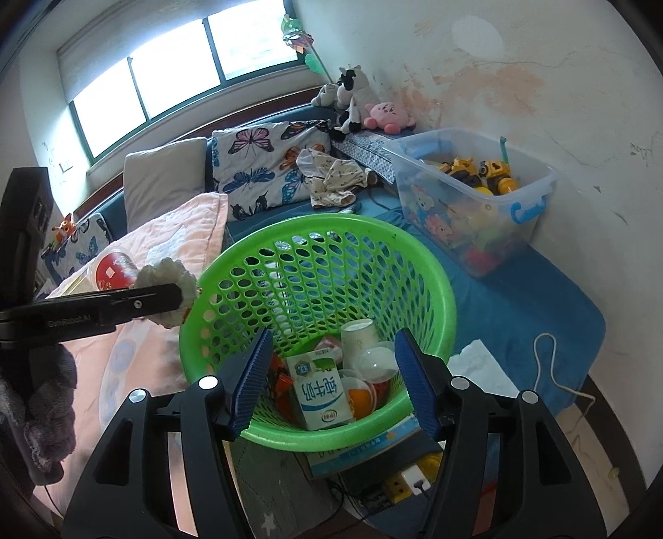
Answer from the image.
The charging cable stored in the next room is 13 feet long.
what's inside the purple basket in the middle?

basket's green; it holds a carton, cups and other items

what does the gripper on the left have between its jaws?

a crumpled white tissue-like wad

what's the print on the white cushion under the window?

butterflies

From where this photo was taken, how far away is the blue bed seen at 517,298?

49.7 cm from the camera.

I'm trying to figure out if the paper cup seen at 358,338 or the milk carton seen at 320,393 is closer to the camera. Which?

Closer: the milk carton

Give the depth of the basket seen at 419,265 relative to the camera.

It's 26.4 cm away.

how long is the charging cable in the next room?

It's 13 feet long.

